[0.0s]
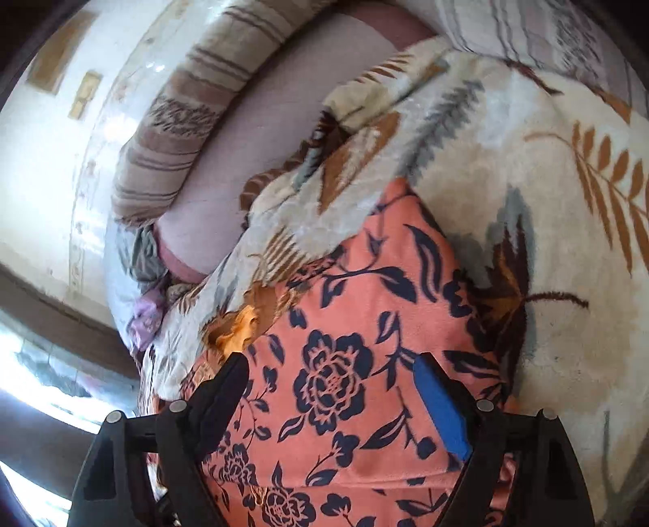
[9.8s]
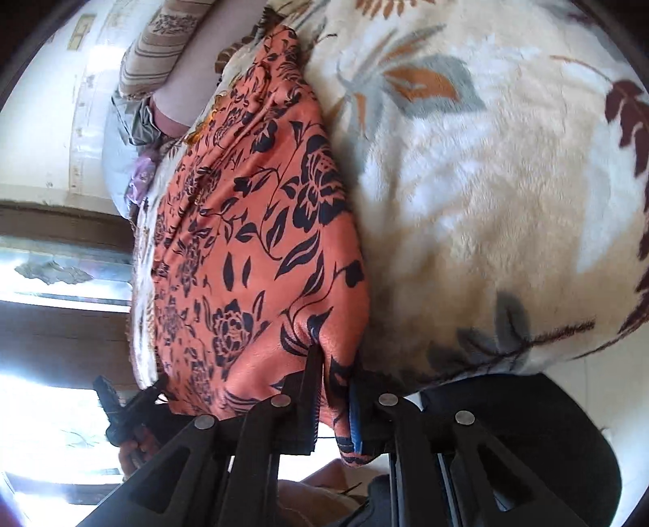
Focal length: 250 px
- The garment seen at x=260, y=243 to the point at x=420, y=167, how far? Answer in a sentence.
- The point at x=420, y=167 lies at a distance from the garment seen at x=260, y=243 of about 124mm.
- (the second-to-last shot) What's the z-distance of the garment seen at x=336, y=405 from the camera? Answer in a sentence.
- The garment seen at x=336, y=405 sits 155mm from the camera.
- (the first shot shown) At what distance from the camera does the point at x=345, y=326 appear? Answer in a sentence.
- The image puts the point at x=345, y=326 at a depth of 169mm.
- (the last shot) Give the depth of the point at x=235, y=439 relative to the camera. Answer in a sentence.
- Looking through the camera, the point at x=235, y=439 is about 66mm away.
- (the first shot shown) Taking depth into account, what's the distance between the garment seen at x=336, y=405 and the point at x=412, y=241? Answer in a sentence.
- A string stretched from the garment seen at x=336, y=405 to the point at x=412, y=241 would measure 116mm.
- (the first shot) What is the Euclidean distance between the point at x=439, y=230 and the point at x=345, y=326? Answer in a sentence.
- A straight line from the point at x=439, y=230 to the point at x=345, y=326 would be 87mm long.
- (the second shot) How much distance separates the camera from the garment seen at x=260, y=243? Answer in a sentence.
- The image puts the garment seen at x=260, y=243 at a depth of 179mm.
